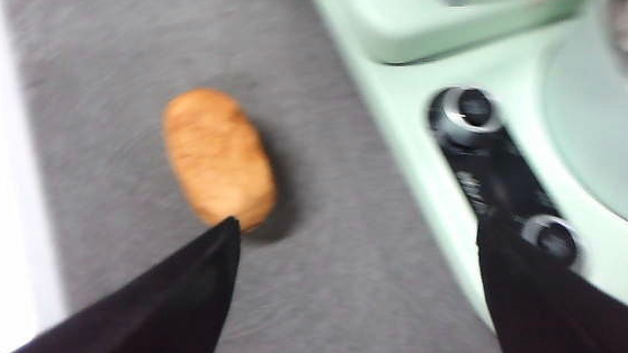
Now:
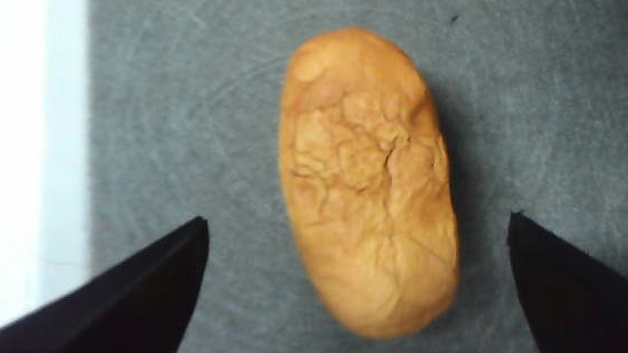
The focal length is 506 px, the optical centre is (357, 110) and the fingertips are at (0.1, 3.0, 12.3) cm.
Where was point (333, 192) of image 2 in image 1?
[201, 159]
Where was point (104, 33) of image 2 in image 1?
[43, 131]
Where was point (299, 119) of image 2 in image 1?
[177, 133]
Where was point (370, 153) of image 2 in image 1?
[216, 138]
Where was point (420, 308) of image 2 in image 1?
[257, 200]
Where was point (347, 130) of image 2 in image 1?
[202, 131]
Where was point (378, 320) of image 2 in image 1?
[237, 208]
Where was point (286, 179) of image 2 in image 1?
[174, 162]
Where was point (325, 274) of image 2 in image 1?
[206, 197]
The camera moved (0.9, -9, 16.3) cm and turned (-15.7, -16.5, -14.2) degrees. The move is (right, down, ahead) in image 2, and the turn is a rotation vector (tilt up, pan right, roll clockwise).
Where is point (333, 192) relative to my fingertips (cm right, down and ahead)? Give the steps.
Same point in image 1: (201, 159)
Lens distortion: small
With the camera's turn undone = (201, 159) rotated by (15.7, 16.5, 14.2) degrees = (359, -1)
Parallax in y = -1 - 192 = -193 px
Pixels from centre = -1 - 110 = -111 px
Depth = (focal length * move down - pixels from centre * move ahead) / parallax = (506 * (-9) - (-111) * 16.3) / (-193) = (-4554 - (-1809.3)) / (-193) = -2744.7 / (-193) = 14.2 cm
Right of the camera = (x - centre x) * depth / focal length = (333 - 357) * 14.2 / 506 = -0.7 cm
Down from the camera = (y - centre y) * depth / focal length = (192 - 110) * 14.2 / 506 = 2.3 cm
Offset = (right, down, depth) - fingertips = (-0.7, 2.3, 14.2) - (0.1, 3.0, 12.3) = (-0.8, -0.7, 1.9) cm
Between the fingers? no
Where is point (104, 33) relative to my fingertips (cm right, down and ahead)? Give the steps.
Same point in image 1: (43, 131)
Lens distortion: small
With the camera's turn undone = (43, 131) rotated by (15.7, 16.5, 14.2) degrees = (229, -59)
Parallax in x = 229 - 104 = 125 px
Pixels from centre = 229 - 357 = -128 px
Depth = (focal length * move right - pixels from centre * move ahead) / parallax = (506 * 0.9 - (-128) * 16.3) / 125 = (455.4 - (-2086.4)) / 125 = 2541.8 / 125 = 20.3 cm
Right of the camera = (x - centre x) * depth / focal length = (104 - 357) * 20.3 / 506 = -10.2 cm
Down from the camera = (y - centre y) * depth / focal length = (33 - 110) * 20.3 / 506 = -3.1 cm
Offset = (right, down, depth) - fingertips = (-10.2, -3.1, 20.3) - (0.1, 3.0, 12.3) = (-10.3, -6.1, 8.0) cm
Between the fingers? no
